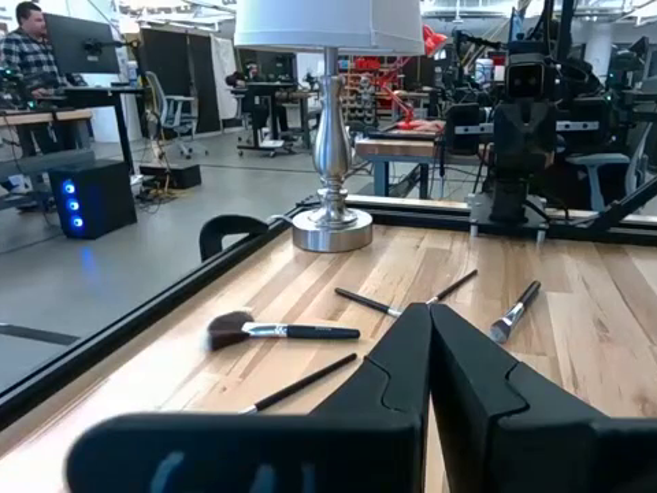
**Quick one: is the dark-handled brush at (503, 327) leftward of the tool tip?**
no

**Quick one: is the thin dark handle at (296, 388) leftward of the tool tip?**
yes

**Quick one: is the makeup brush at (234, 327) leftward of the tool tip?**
yes

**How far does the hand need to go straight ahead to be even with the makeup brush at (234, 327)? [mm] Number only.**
263

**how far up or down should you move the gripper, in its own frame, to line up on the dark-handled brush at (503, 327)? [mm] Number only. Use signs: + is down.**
152

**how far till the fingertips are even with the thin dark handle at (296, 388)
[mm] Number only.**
185

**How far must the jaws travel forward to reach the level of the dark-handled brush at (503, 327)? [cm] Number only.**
26.5

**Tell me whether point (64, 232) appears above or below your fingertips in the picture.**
above

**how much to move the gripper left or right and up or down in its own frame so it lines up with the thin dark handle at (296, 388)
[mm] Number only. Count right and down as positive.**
-86, 160

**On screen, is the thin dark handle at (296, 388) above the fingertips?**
no

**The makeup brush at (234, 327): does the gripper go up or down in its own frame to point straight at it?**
down

